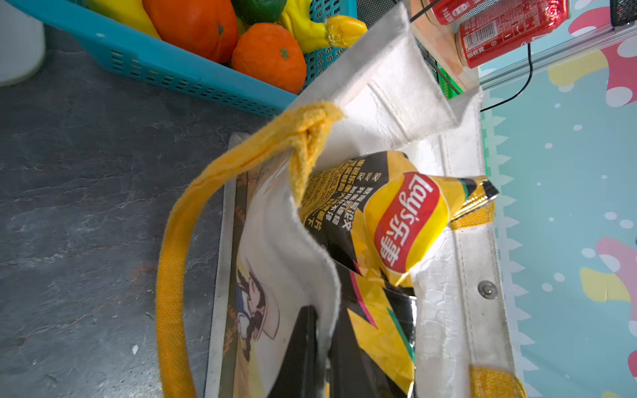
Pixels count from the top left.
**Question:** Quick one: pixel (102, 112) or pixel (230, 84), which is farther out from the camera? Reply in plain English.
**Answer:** As for pixel (230, 84) and pixel (102, 112), the farther away is pixel (102, 112).

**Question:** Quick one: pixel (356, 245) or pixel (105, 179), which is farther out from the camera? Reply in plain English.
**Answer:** As for pixel (105, 179) and pixel (356, 245), the farther away is pixel (105, 179).

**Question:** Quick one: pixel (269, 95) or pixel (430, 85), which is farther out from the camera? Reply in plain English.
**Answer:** As for pixel (430, 85) and pixel (269, 95), the farther away is pixel (269, 95).

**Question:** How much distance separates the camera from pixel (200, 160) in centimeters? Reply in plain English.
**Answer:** From the lens, pixel (200, 160) is about 23.5 centimeters away.

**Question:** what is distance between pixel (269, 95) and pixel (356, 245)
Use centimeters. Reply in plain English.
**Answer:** Measured in 3D, the distance from pixel (269, 95) to pixel (356, 245) is 13.7 centimeters.

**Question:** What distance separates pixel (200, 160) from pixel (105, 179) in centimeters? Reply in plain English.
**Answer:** The vector from pixel (200, 160) to pixel (105, 179) has a length of 7.6 centimeters.

